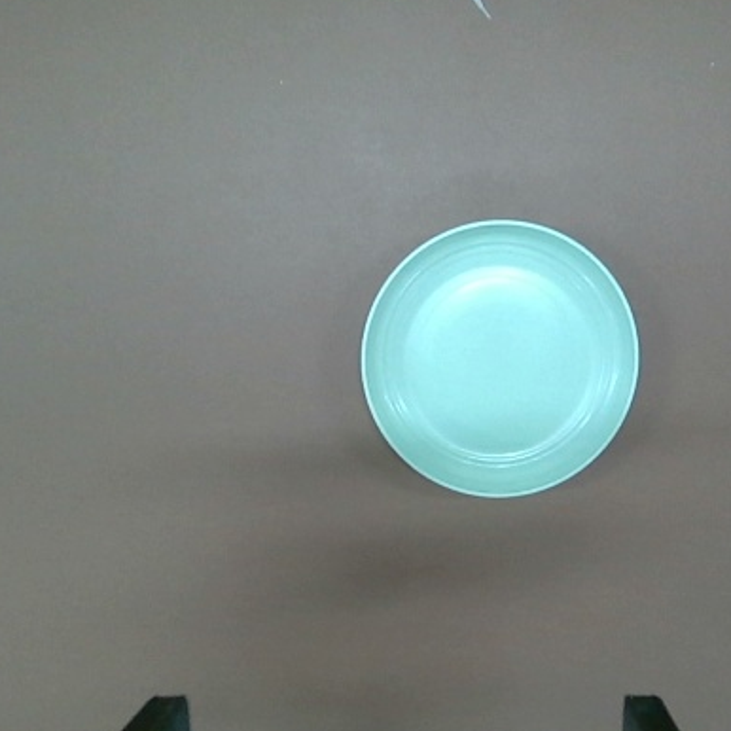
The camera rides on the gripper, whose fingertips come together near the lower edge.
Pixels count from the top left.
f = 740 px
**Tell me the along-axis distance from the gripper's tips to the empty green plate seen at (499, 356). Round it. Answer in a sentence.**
The approach-axis offset between the TCP and the empty green plate seen at (499, 356) is 39 centimetres.

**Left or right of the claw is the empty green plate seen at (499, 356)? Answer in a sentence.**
With the gripper as reference, the empty green plate seen at (499, 356) sits to the right.

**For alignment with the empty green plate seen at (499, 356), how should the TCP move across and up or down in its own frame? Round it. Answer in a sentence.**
Aligning the claw with the empty green plate seen at (499, 356) in the gripper's frame takes 4 centimetres right and 9 centimetres up.

